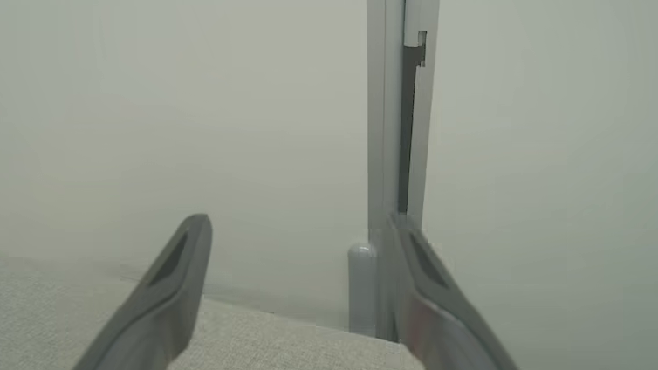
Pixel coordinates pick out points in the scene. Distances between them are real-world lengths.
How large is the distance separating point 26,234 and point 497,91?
89.1cm

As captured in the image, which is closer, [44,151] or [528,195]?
[528,195]

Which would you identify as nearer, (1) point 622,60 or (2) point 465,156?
(1) point 622,60

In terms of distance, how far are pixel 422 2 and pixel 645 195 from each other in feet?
0.929

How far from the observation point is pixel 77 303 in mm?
295

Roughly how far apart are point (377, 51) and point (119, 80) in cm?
36.4

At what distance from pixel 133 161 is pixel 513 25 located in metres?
0.534

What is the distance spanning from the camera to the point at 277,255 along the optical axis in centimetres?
62.9

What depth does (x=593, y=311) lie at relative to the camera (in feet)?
1.667

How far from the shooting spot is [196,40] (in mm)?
518

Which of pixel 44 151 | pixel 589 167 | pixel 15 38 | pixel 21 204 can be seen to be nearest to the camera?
pixel 589 167

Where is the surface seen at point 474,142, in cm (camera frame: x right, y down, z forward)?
(15.1, -4.4, 46.9)

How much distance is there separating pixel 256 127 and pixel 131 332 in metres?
0.490

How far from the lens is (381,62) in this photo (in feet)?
1.527

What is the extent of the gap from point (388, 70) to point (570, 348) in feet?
1.302

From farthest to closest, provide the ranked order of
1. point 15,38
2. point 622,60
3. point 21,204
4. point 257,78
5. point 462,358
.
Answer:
point 21,204, point 15,38, point 257,78, point 622,60, point 462,358

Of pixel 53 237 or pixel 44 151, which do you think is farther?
pixel 53 237

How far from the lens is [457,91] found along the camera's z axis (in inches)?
17.77

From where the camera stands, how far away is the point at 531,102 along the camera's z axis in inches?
17.09

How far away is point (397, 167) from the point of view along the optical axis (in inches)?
20.59

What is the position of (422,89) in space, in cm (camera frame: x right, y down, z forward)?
(9.7, -10.0, 46.3)

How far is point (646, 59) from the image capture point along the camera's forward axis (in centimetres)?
39.0

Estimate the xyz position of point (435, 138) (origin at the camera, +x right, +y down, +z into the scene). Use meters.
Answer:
(0.114, -0.050, 0.481)
